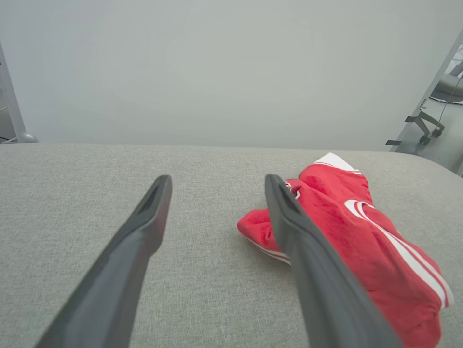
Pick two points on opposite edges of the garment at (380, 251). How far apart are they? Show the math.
True span ≈ 22.9 cm
Edges: (314, 163), (440, 331)
Span in pixels = sqrt((440 - 314)^2 + (331 - 163)^2) = 210 px
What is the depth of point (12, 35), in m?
0.489
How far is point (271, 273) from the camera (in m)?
0.238
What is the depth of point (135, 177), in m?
0.334
